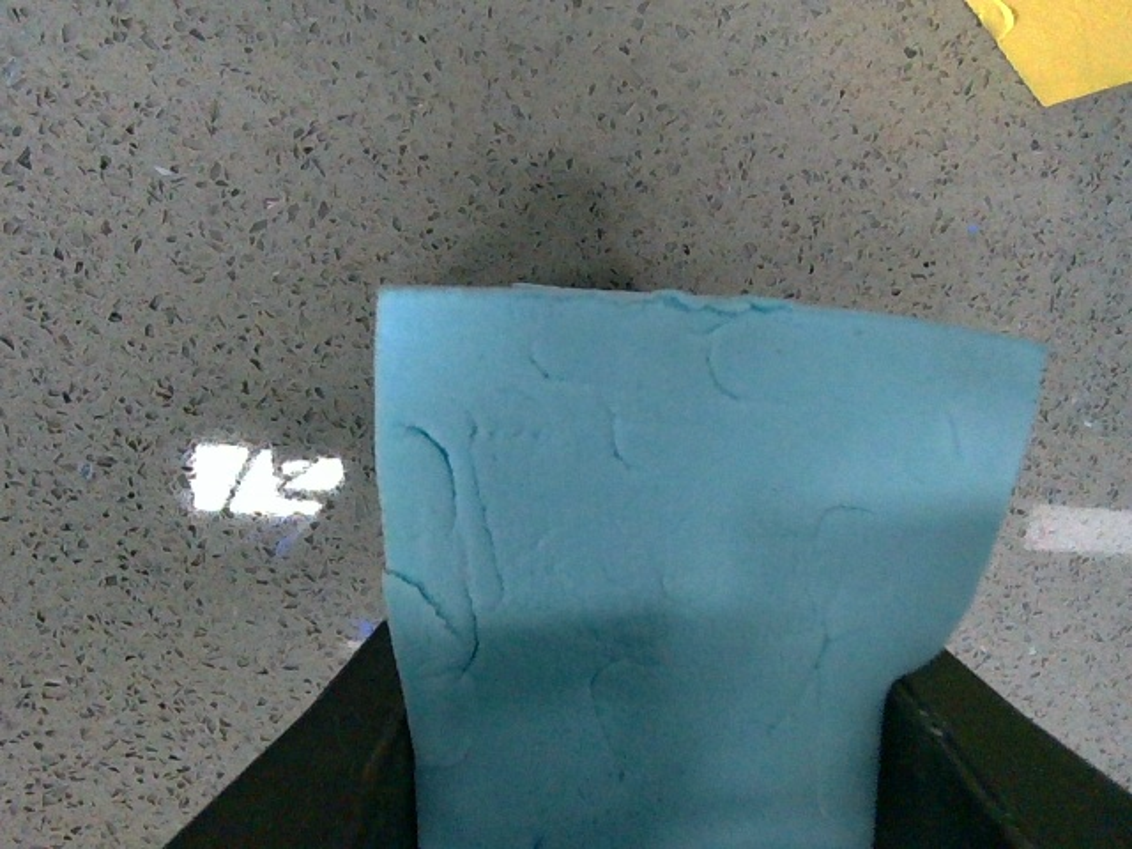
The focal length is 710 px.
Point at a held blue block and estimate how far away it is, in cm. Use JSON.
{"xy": [708, 531], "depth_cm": 6.6}
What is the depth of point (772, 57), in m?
0.181
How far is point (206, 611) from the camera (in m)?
0.174
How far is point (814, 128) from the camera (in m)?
0.186
